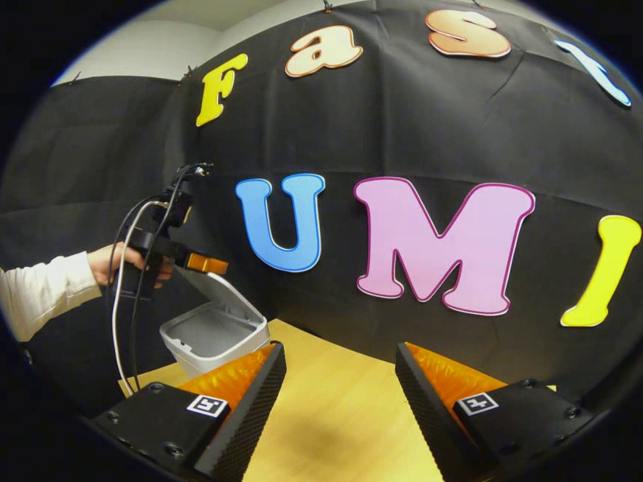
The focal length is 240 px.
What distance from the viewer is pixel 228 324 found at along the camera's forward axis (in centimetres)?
55.4

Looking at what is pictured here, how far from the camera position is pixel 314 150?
1.840 feet

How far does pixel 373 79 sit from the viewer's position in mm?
409

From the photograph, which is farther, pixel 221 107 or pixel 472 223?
pixel 221 107

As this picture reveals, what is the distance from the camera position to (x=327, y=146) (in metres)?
0.534

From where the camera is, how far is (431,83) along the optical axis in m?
0.340

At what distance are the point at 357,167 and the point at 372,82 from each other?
240 mm

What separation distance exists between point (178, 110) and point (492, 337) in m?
1.589

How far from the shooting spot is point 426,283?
0.479 metres

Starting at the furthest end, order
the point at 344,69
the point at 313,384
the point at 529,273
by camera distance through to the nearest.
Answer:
the point at 313,384 → the point at 344,69 → the point at 529,273

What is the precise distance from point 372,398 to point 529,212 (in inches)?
25.18

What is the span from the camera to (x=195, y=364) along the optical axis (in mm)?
351

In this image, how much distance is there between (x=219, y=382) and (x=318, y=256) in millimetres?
562

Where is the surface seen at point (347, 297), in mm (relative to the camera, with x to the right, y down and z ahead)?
(72, 179, 640)

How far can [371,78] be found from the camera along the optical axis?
0.410 metres

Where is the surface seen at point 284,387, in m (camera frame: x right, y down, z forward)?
(-0.125, 0.520, 0.606)

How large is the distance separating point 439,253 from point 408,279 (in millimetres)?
105

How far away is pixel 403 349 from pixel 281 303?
766 millimetres

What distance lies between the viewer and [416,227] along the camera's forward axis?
1.500 ft

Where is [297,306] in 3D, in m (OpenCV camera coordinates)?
(-0.086, 0.257, 0.791)

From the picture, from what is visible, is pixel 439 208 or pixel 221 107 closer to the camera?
pixel 439 208

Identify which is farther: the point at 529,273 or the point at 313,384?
the point at 313,384

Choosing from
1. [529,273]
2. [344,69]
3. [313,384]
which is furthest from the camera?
[313,384]
